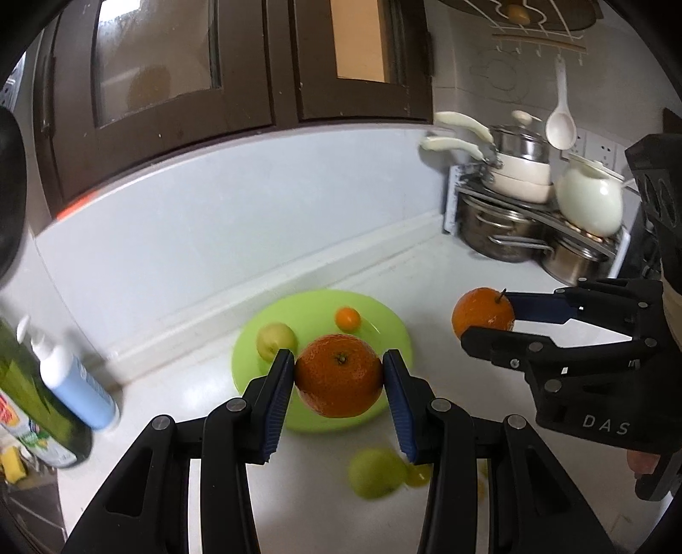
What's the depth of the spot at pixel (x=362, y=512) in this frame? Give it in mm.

170 millimeters

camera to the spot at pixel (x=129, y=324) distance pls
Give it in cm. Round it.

27 centimeters

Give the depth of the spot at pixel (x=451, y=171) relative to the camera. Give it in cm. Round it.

48 centimeters

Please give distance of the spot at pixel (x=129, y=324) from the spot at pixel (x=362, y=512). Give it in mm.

358 millimeters

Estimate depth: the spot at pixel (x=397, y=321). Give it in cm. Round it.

34 centimeters

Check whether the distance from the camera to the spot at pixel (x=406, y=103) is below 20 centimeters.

no

